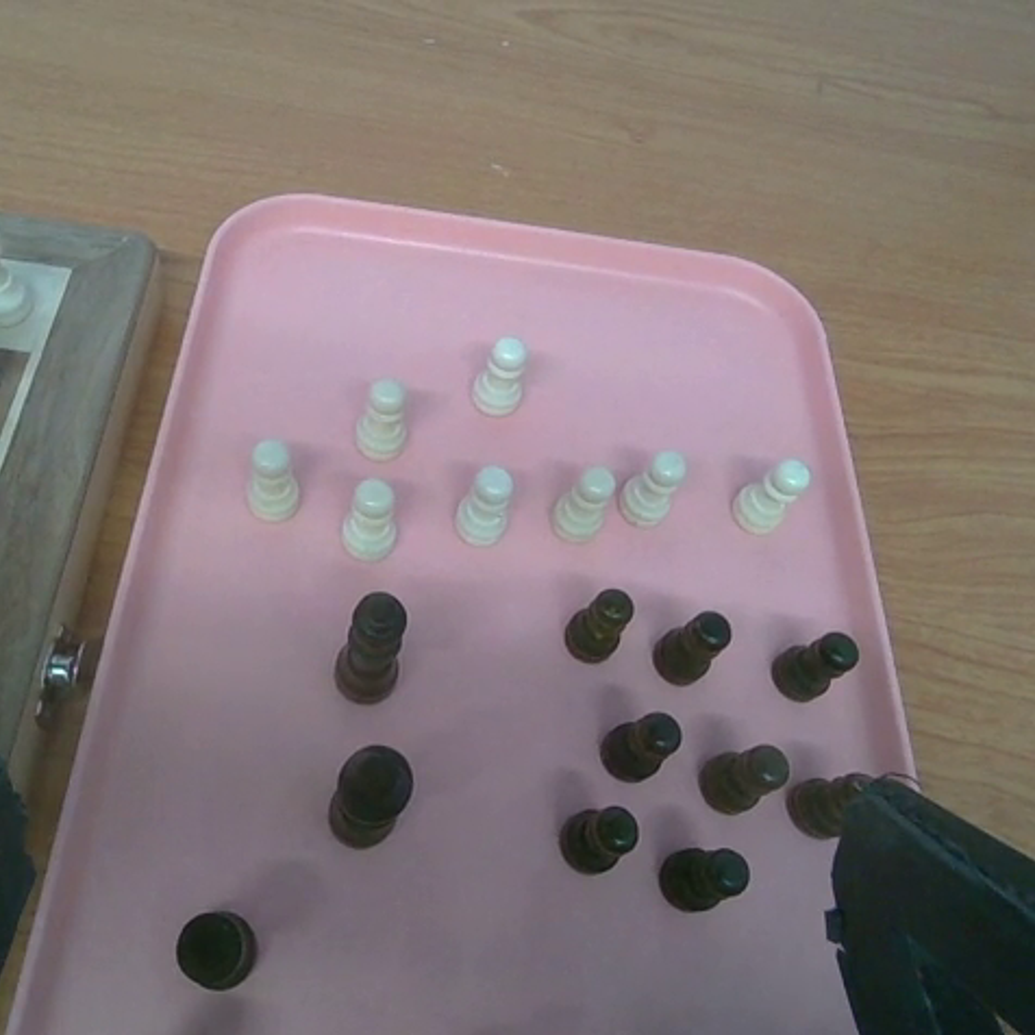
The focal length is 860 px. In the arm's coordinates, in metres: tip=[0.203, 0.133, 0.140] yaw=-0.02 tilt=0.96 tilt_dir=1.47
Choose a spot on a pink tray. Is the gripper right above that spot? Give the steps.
Pink tray: at (453, 933)
Spot straight below the gripper: (378, 915)
Gap right in the image ~ 0.019 m
Gap up in the image ~ -0.004 m
Image right, in the arm's axes = (cos(yaw), sin(yaw)) = (cos(-0.02), sin(-0.02)) = (1.000, -0.020)
Image up, in the arm's axes = (-sin(yaw), cos(yaw)) = (0.020, 1.000)
Move = gap right * image right + gap up * image up = 0.019 * (1.000, -0.020) + (-0.004) * (0.020, 1.000) = (0.019, -0.004) m
Goal = tip + move = (0.203, 0.133) + (0.019, -0.004) = (0.222, 0.129) m
Distance to move = sqrt(0.019**2 + (-0.004)**2) = 0.019 m
Lined up (within 0.02 m)? 0.019 < 0.02, so yes
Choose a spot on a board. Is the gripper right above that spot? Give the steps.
Board: at (14, 472)
Spot straight below the gripper: (378, 915)
Gap right in the image ~ -0.103 m
Gap up in the image ~ 0.104 m
Image right, in the arm's axes = (cos(yaw), sin(yaw)) = (cos(-0.02), sin(-0.02)) = (1.000, -0.020)
Image up, in the arm's axes = (-sin(yaw), cos(yaw)) = (0.020, 1.000)
Move = gap right * image right + gap up * image up = -0.103 * (1.000, -0.020) + 0.104 * (0.020, 1.000) = (-0.101, 0.106) m
Goal = tip + move = (0.203, 0.133) + (-0.101, 0.106) = (0.102, 0.239) m
Distance to move = sqrt((-0.101)**2 + 0.106**2) = 0.146 m
Lined up (within 0.02 m)? 0.146 >= 0.02, so no
